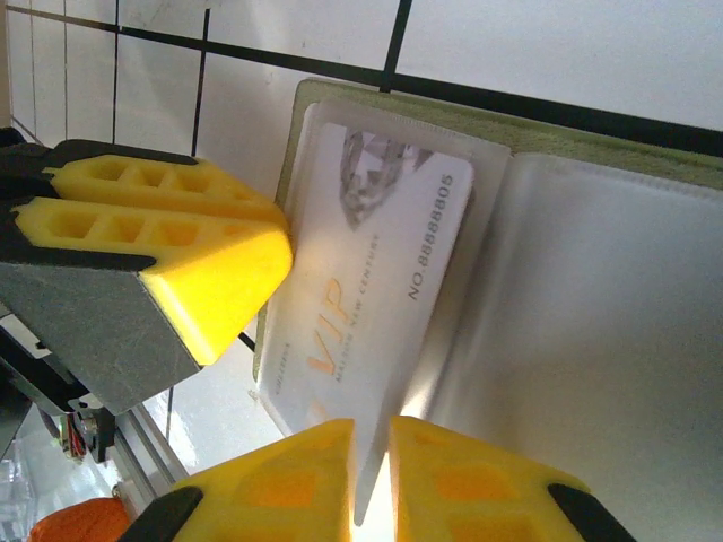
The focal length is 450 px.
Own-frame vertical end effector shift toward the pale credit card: Up.
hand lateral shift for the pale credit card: Right: 0.2cm.
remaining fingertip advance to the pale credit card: 3.6cm.
